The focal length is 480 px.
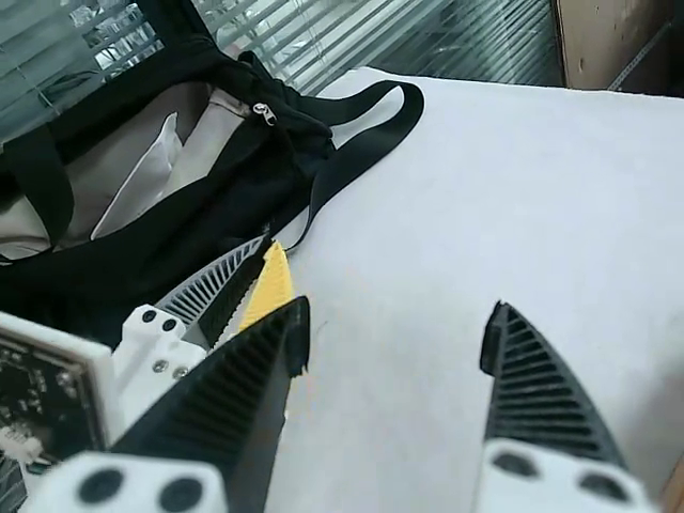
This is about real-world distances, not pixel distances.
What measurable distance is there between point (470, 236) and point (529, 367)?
0.326m

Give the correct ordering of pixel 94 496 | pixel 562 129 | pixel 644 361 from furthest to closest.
pixel 562 129 → pixel 644 361 → pixel 94 496

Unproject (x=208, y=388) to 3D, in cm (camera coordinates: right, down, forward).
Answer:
(-2.8, 2.6, 9.7)

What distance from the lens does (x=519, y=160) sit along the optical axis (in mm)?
461

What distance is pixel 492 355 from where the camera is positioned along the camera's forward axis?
11.8 cm

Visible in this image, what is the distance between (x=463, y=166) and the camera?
488mm

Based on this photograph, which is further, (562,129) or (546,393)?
(562,129)

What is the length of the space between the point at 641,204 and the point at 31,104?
2.135ft

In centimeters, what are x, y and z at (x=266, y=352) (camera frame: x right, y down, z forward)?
(-2.0, 2.2, 11.2)

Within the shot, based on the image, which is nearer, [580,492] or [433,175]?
[580,492]

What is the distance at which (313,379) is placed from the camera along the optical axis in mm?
371

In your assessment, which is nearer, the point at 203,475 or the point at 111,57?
the point at 203,475

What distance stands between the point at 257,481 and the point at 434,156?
18.08 inches

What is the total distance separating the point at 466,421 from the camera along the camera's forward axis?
0.307 meters

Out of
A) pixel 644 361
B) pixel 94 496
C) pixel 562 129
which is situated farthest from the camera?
pixel 562 129

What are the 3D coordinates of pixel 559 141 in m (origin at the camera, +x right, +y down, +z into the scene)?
(0.196, -0.109, 0.457)

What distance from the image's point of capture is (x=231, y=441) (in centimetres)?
8.7

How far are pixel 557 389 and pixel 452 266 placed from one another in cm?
31.2

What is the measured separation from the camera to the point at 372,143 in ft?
1.707

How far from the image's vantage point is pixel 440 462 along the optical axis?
0.295 metres

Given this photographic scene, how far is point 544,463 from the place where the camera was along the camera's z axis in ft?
0.252

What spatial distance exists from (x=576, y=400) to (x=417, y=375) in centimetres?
25.8

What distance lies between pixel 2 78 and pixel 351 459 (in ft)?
1.866
